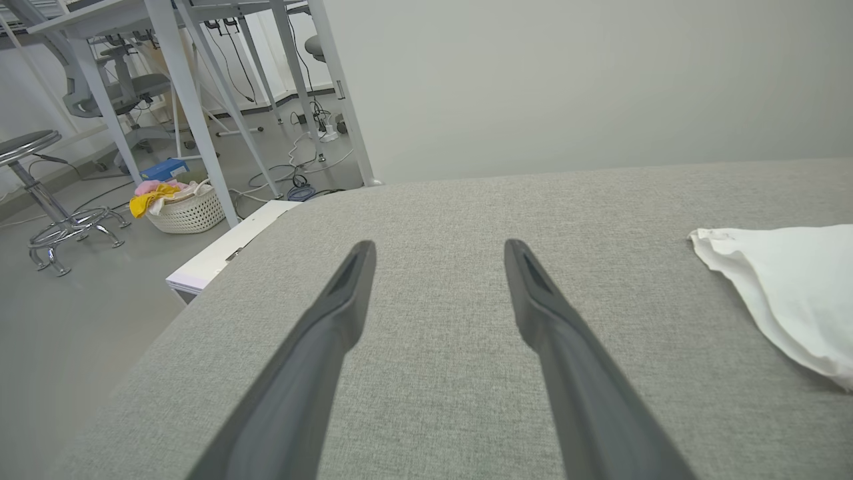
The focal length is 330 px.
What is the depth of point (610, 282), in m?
0.225
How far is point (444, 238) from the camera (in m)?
0.303
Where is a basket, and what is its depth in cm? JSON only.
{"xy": [190, 214], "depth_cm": 115.0}
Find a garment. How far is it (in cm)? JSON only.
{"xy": [167, 191], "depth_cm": 122.0}
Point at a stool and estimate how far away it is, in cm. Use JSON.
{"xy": [72, 225], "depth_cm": 124.0}
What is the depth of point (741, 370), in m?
0.163
